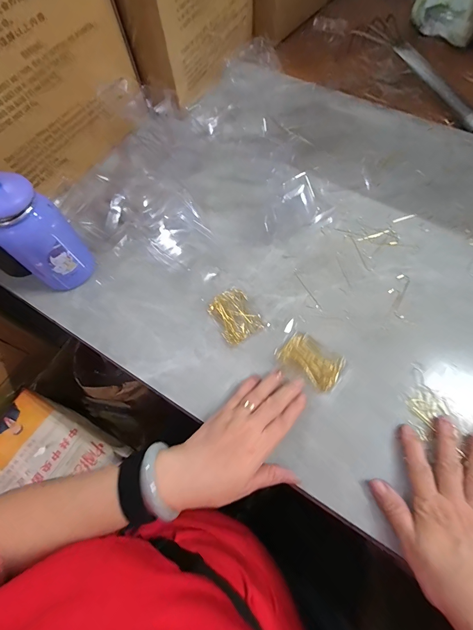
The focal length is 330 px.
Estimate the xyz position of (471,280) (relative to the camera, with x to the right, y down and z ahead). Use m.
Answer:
(0.309, -0.046, 0.429)

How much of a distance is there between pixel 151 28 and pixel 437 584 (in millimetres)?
724

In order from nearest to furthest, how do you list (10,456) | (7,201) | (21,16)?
(7,201) < (21,16) < (10,456)

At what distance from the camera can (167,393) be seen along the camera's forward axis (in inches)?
15.21

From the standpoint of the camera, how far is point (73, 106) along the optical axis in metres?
0.48

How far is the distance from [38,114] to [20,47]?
0.238 ft

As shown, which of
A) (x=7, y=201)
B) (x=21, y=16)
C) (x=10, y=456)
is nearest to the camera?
(x=7, y=201)

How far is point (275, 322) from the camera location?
1.362 feet

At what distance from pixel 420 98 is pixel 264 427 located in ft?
2.14

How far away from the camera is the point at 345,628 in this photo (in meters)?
0.47

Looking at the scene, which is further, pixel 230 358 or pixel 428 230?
pixel 428 230

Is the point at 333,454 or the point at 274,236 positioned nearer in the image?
the point at 333,454

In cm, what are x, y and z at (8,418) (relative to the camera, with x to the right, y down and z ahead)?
(-46.1, 21.0, 66.0)

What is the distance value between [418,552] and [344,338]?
0.705ft

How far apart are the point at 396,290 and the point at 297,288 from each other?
5.02 inches

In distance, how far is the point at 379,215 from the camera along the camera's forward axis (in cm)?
47.7

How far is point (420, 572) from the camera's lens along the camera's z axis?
0.28m

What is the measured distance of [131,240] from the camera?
18.49 inches

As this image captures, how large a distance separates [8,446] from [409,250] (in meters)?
0.79

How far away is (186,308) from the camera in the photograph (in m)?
0.43

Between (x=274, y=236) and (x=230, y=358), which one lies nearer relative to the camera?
(x=230, y=358)

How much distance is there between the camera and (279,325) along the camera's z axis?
0.41 meters

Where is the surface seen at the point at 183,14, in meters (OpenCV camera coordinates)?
(-0.080, -0.451, 0.489)
